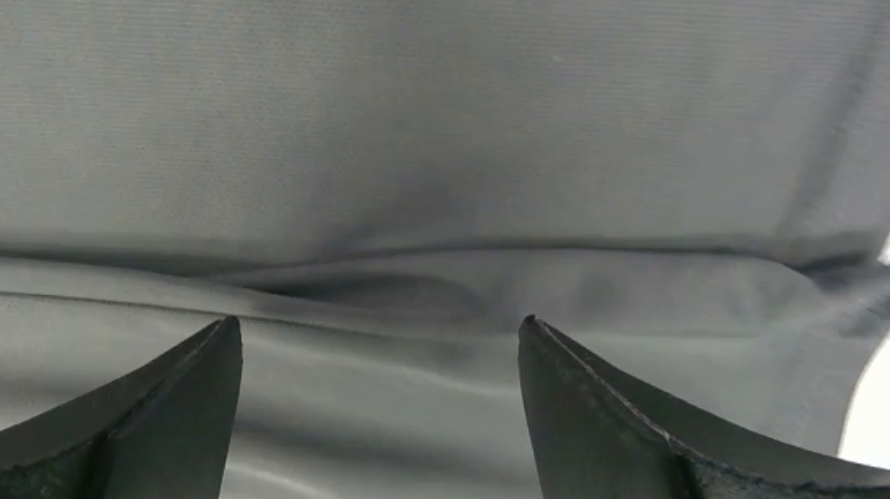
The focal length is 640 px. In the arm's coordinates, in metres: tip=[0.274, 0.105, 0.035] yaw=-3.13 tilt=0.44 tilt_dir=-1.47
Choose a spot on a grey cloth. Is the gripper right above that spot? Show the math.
Grey cloth: at (380, 110)
Spot straight below the gripper: (383, 287)
Offset right in the image ≈ 0.000 m
Offset up in the image ≈ 0.047 m
Image right, in the arm's axes = (cos(yaw), sin(yaw)) = (cos(-3.13), sin(-3.13)) = (-1.000, -0.012)
Image up, in the arm's axes = (-sin(yaw), cos(yaw)) = (0.012, -1.000)
Move = offset right × image right + offset up × image up = 0.000 × (-1.000, -0.012) + 0.047 × (0.012, -1.000) = (0.001, -0.047) m
Goal = tip + move = (0.274, 0.105) + (0.001, -0.047) = (0.275, 0.058) m
Length of the move = √(0.001² + (-0.047)²) = 0.047 m
Lined up (within 0.02 m)? 0.047 ≥ 0.02, so no
